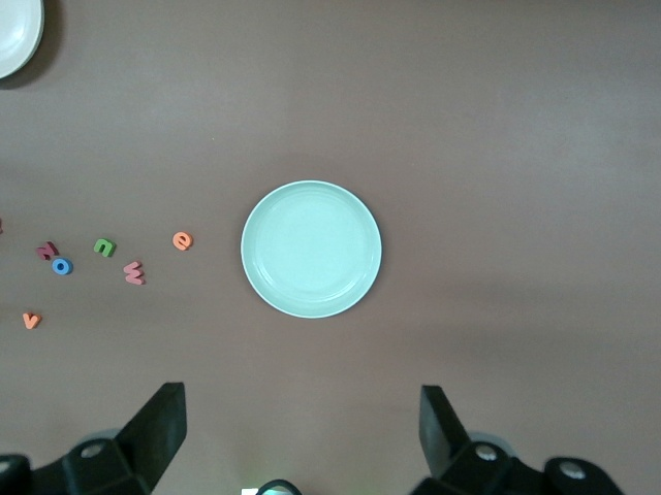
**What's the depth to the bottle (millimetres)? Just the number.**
Not in frame

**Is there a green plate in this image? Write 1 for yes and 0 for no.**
1

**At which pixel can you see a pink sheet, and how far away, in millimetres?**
No pink sheet visible

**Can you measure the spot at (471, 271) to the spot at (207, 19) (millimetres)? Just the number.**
511

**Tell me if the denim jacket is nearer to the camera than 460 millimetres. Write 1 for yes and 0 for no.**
No denim jacket in this image

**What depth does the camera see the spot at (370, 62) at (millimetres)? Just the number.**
538

